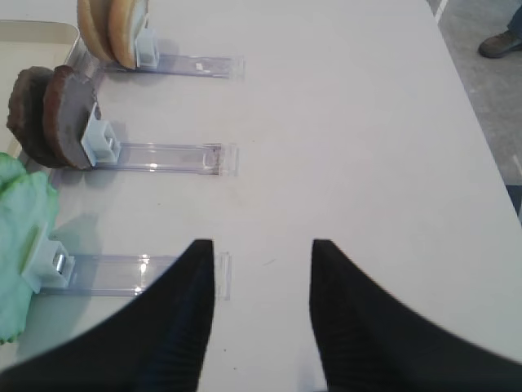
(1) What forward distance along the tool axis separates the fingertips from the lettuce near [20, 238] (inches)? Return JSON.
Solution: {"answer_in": 5.6}
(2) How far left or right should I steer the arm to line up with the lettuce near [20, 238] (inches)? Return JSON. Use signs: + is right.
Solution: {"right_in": -6.4}
